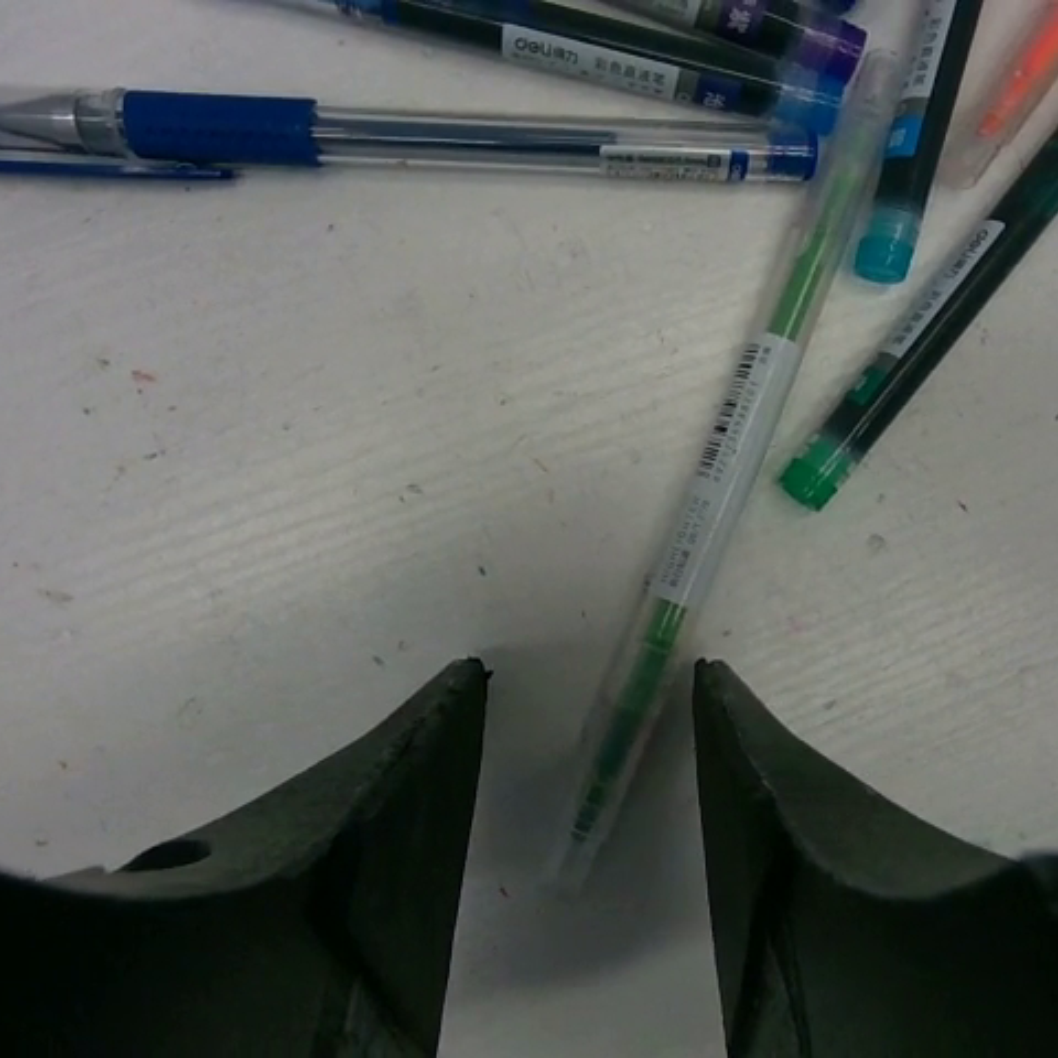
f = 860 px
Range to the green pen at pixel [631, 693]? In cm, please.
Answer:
15.2cm
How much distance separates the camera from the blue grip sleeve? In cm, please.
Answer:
13.7cm
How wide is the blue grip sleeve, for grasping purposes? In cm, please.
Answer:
1.0cm
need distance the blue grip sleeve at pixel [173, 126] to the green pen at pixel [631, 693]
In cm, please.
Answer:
12.0cm
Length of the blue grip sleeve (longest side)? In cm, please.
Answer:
2.9cm
